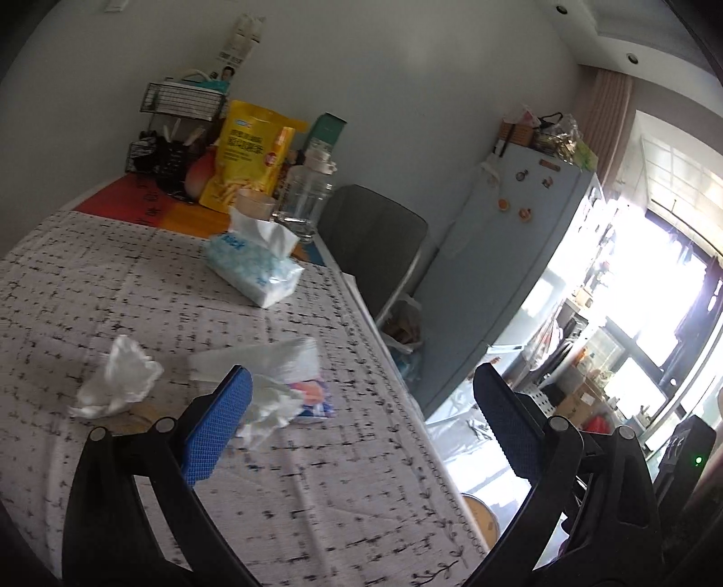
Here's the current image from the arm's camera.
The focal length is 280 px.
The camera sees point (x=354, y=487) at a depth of 22 centimetres.
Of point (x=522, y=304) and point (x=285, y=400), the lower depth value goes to point (x=285, y=400).
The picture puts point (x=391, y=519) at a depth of 20 centimetres.
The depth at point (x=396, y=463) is 27 centimetres.
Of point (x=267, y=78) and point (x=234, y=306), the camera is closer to point (x=234, y=306).
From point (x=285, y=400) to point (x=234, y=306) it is 21 centimetres.
